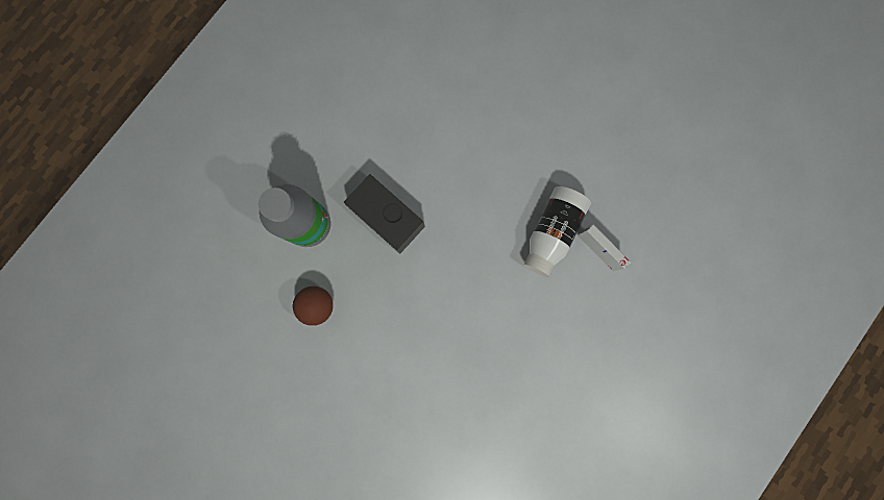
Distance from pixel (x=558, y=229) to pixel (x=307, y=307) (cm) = 28
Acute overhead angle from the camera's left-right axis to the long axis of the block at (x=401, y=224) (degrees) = 42
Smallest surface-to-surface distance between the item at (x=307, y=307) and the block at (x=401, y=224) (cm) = 8
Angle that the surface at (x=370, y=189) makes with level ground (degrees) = 0
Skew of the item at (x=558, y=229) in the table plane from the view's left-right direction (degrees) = 63
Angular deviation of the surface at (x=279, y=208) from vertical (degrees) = 90
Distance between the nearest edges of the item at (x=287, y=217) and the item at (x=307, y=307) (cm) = 5
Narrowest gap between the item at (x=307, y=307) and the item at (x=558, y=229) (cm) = 21
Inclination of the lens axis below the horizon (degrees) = 83
